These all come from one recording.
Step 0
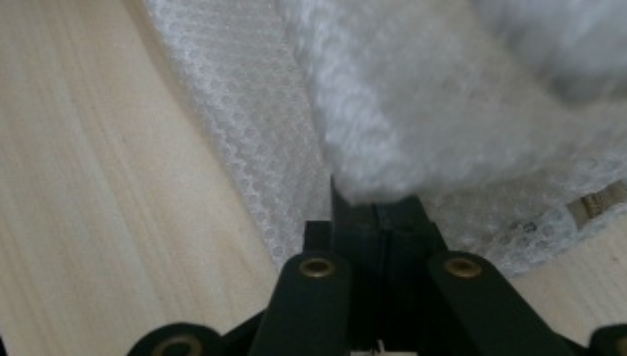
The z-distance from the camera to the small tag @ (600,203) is 9 centimeters.
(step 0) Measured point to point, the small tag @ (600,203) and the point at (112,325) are 12 centimeters apart.
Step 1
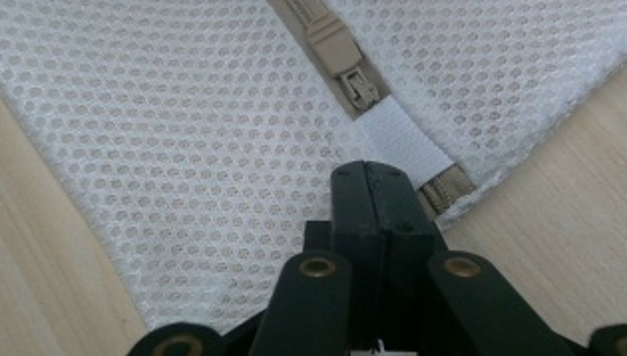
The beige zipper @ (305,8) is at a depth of 13 centimeters.
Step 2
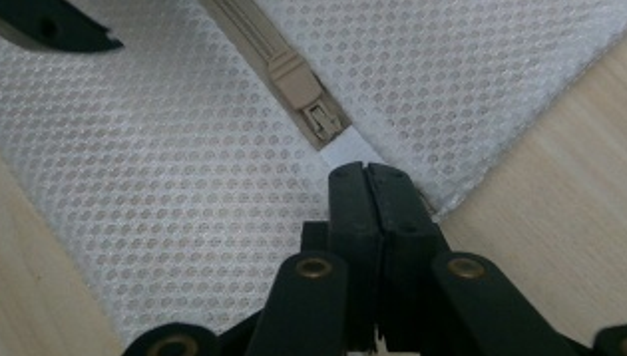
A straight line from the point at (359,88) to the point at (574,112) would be 6 centimeters long.
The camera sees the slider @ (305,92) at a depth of 12 centimeters.
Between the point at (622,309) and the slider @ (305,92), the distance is 10 centimeters.
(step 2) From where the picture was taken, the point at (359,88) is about 12 centimeters away.
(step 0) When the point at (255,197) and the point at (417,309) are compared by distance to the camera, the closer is the point at (417,309).
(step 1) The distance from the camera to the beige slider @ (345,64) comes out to 12 centimeters.
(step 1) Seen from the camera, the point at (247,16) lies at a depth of 13 centimeters.
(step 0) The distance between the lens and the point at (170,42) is 13 centimeters.
